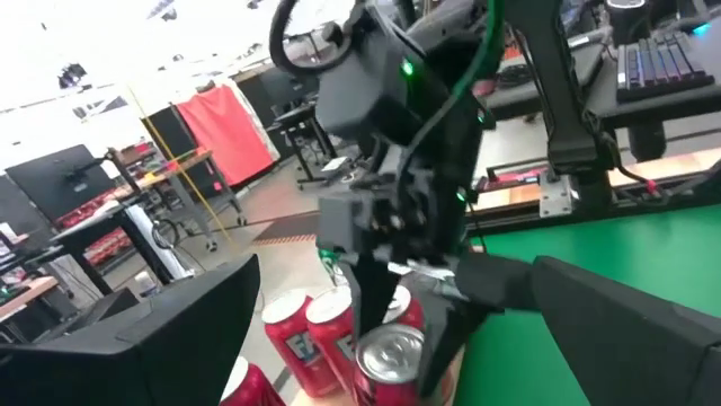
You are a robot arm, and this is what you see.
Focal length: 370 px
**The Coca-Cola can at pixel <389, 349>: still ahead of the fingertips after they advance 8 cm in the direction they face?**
yes

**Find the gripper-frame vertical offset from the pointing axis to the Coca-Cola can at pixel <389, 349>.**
down 12.9 cm

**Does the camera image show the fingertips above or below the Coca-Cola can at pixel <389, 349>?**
above

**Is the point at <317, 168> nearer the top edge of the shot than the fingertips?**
yes

